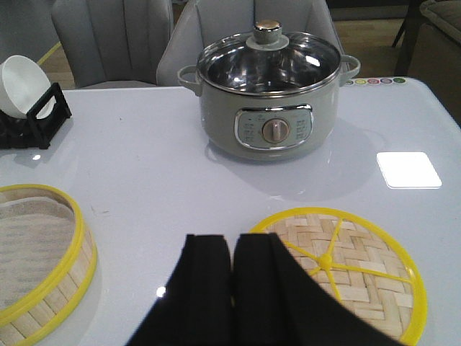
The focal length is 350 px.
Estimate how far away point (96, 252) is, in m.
0.483
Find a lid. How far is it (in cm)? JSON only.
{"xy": [245, 57], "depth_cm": 57.9}
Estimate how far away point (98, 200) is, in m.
0.567
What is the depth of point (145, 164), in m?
0.626
